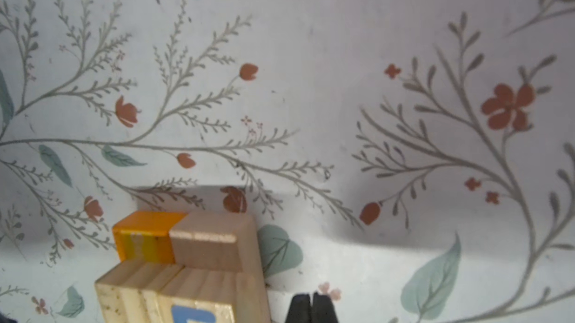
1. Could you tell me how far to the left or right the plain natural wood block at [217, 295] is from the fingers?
About 3.0 centimeters left, I think.
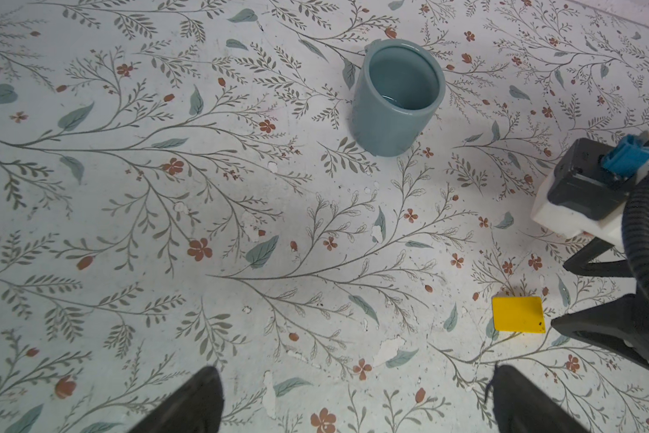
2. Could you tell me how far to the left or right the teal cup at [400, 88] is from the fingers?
About 4.5 centimeters right, I think.
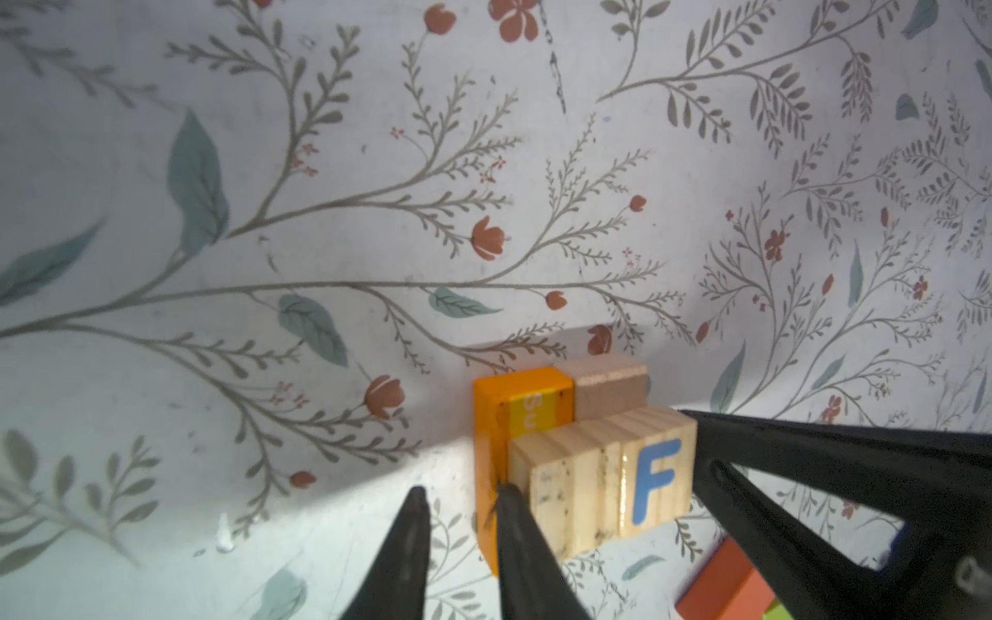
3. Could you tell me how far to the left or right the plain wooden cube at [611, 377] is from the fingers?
About 4.8 centimeters right, I think.
